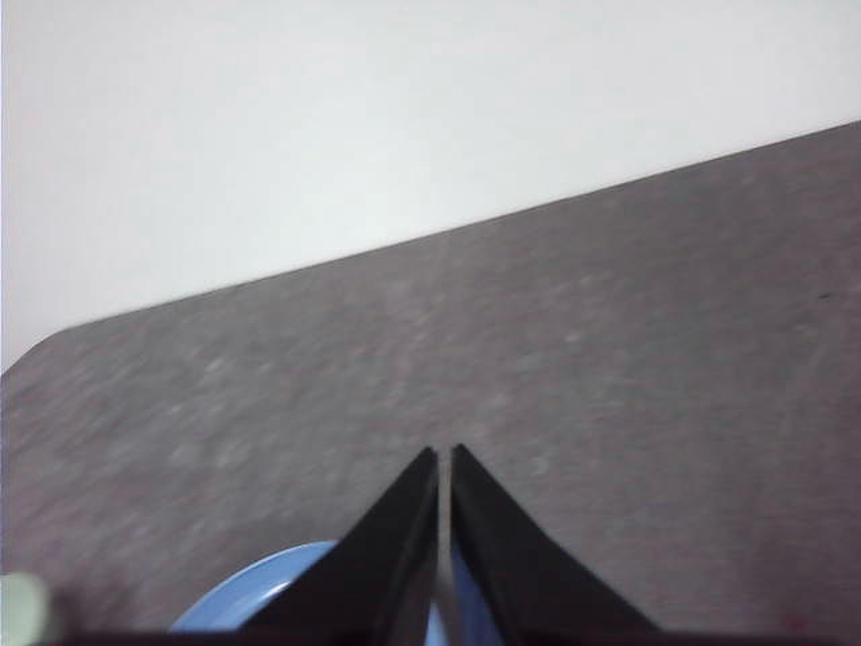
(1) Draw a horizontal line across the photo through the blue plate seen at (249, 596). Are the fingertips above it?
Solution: Yes.
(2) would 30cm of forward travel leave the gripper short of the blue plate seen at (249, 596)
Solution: No.
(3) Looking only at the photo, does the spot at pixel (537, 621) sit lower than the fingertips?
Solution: Yes.
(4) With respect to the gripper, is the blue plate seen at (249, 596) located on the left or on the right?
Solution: Looks like left.
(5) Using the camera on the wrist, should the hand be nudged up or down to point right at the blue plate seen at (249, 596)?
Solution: Down, in the image.
